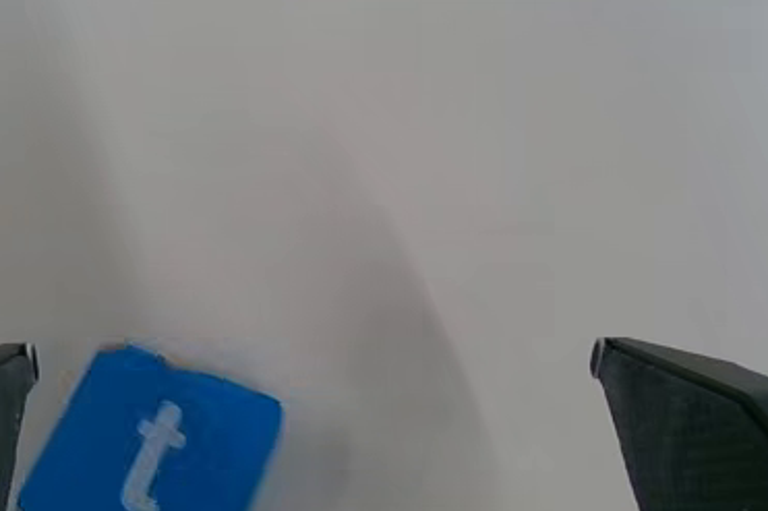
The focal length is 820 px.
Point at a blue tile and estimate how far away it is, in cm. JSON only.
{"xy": [150, 470], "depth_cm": 11.8}
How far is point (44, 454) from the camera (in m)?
0.12
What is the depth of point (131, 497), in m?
0.12
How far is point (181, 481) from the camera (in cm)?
11.7
